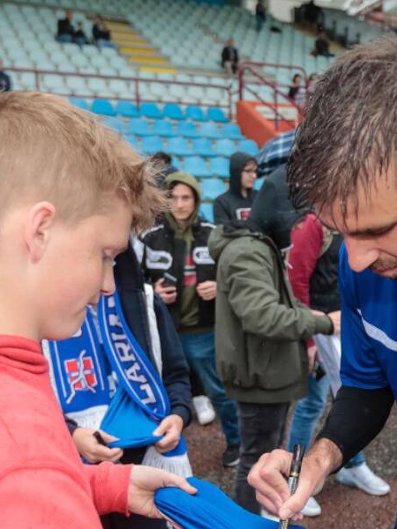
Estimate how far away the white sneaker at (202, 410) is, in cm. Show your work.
Opposite edges: (200, 395), (208, 424)
Physical size across the line of sight: about 23.0 cm
Size in pixels = sqrt((208 - 200)^2 + (424 - 395)^2) = 30 px
Focal length: about 550 px
Depth = focal length * physical size / size in pixels = 550 * 23.0 / 30 = 421.7 cm
